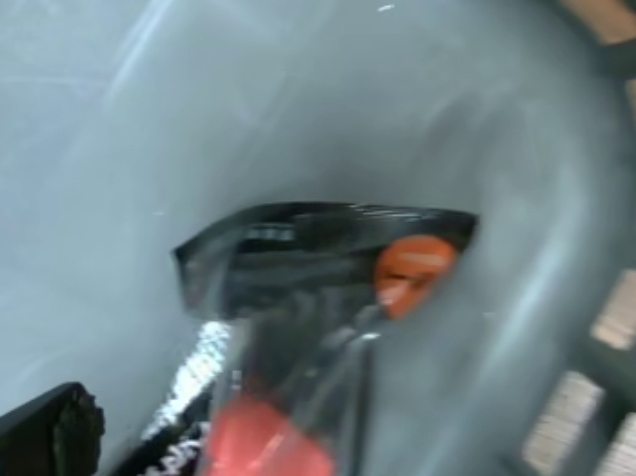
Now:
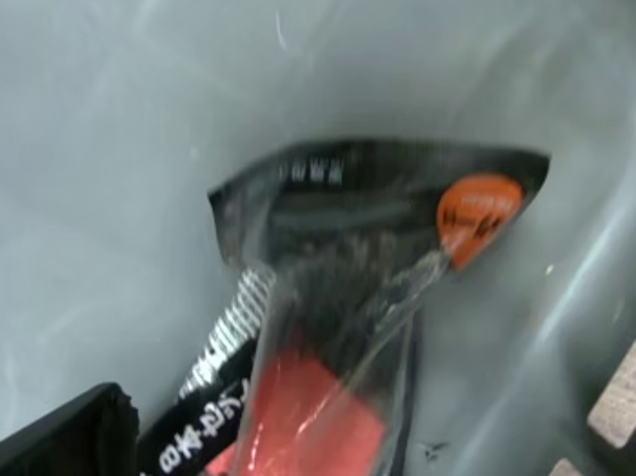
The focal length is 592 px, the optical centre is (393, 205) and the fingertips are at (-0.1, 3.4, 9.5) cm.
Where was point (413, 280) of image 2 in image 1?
[355, 330]
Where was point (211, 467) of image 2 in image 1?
out of view
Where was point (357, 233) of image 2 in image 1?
[305, 288]
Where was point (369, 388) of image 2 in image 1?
[319, 428]
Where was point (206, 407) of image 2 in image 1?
[167, 449]
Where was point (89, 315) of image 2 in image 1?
[59, 363]
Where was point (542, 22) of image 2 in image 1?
[476, 93]
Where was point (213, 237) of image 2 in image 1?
[176, 290]
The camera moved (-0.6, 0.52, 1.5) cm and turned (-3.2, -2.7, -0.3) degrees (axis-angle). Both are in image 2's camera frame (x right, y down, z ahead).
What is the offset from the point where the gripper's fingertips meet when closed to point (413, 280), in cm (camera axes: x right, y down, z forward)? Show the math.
Match in image 1: (355, 330)
Lens distortion: small
With the camera's turn undone = (355, 330) rotated by (3.2, 2.7, 0.3) degrees = (383, 295)
Shift in x = 383 - 413 = -30 px
Pixels from centre = 383 - 393 = -10 px
Depth = (focal length * move right - pixels from centre * move ahead) / shift = (592 * (-0.6) - (-10) * 1.5) / (-30) = (-355.2 - (-15)) / (-30) = -340.2 / (-30) = 11.3 cm
Right of the camera = (x - centre x) * depth / focal length = (413 - 393) * 11.3 / 592 = 0.4 cm
Down from the camera = (y - centre y) * depth / focal length = (280 - 205) * 11.3 / 592 = 1.4 cm
From the fingertips = (right, down, depth) - fingertips = (0.4, 1.4, 11.3) - (-0.1, 3.4, 9.5) = (0.5, -2.0, 1.8) cm
If I closed now, would that point be between the fingertips? no
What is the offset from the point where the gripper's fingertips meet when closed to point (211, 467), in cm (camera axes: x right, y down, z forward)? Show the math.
Match in image 1: out of view, so can't triangulate
Depth by eye: about 12.3 cm
Right of the camera = (x - centre x) * depth / focal length = (211 - 393) * 12.3 / 592 = -3.8 cm
Down from the camera = (y - centre y) * depth / focal length = (467 - 205) * 12.3 / 592 = 5.4 cm
From the fingertips = (right, down, depth) - fingertips = (-3.8, 5.4, 12.3) - (-0.1, 3.4, 9.5) = (-3.7, 2.0, 2.8) cm
If I closed now, would that point be between the fingertips? no
